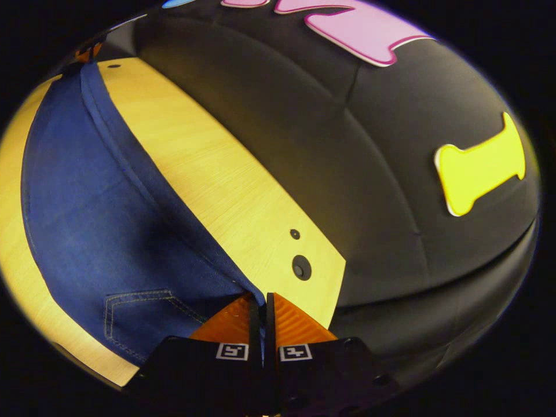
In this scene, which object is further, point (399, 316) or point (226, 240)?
point (399, 316)

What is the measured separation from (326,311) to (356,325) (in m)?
0.242

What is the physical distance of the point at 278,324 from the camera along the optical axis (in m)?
0.094

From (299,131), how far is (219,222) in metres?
0.227

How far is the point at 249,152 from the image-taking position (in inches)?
15.09

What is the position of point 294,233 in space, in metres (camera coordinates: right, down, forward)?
(0.032, 0.053, 0.351)

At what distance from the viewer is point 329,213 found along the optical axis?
1.281 ft

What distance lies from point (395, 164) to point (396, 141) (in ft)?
0.154

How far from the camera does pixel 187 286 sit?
148 mm

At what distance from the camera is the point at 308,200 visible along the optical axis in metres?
0.394

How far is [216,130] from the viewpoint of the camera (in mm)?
348

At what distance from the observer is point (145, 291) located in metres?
0.126

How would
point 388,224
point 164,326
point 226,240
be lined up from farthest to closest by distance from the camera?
point 388,224 > point 226,240 > point 164,326

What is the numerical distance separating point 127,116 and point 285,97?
0.944ft

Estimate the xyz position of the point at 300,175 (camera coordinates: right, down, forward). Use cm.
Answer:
(4.7, -7.5, 36.7)

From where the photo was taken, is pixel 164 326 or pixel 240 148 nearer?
pixel 164 326

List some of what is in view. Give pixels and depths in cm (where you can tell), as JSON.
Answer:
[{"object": "stitched back pocket", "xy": [139, 318], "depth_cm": 10.5}, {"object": "jeans", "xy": [87, 191]}, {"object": "black cloth wall", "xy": [382, 174], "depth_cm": 28.4}, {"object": "table", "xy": [214, 168], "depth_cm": 29.0}]

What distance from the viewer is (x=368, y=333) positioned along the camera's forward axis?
1.203ft
